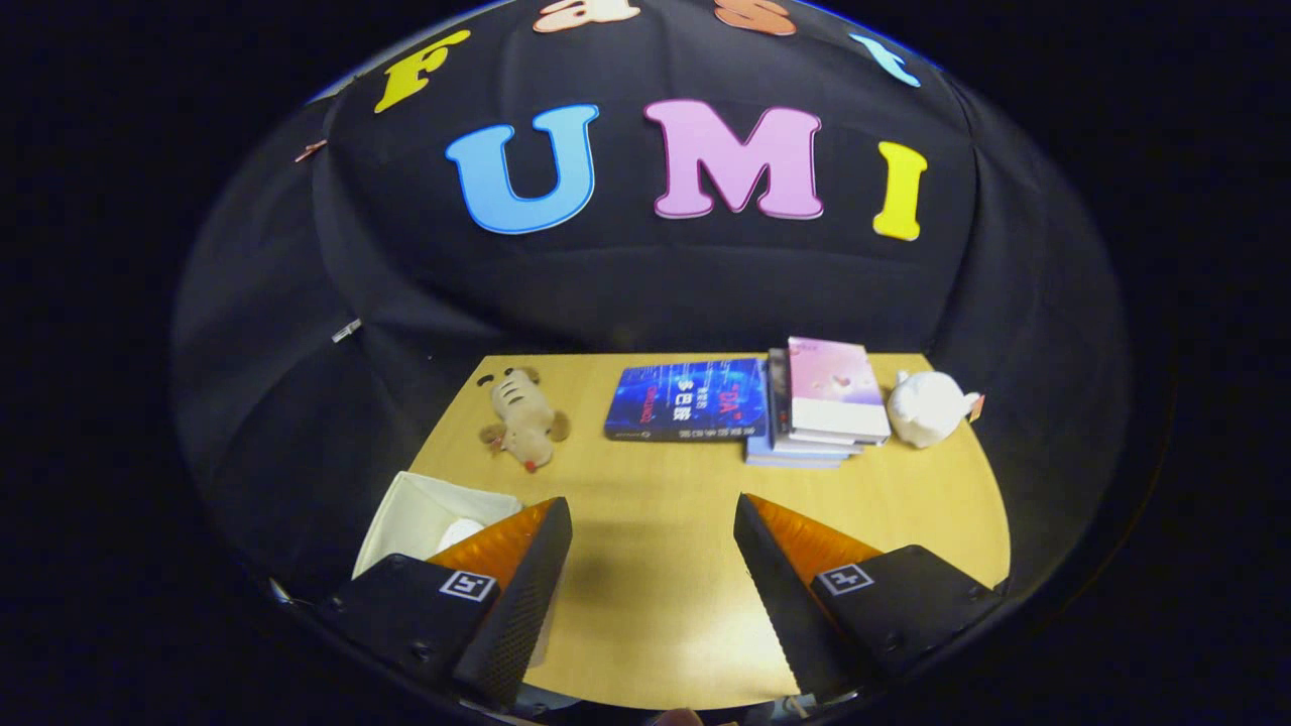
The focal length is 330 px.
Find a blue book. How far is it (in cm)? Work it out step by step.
Pixel: (683, 401)
Edge pixels: (610, 406), (766, 397)
Apparent size = sqrt((766 - 610)^2 + (406 - 397)^2) = 156 px
True size ≈ 28.1 cm
Depth = focal length * true size / apparent size = 330 * 28.1 / 156 = 59.4 cm
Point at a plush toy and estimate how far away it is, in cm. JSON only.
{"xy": [531, 427], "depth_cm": 56.4}
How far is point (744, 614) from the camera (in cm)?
30.0
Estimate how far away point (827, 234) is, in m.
0.598
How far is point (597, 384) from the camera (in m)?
0.729
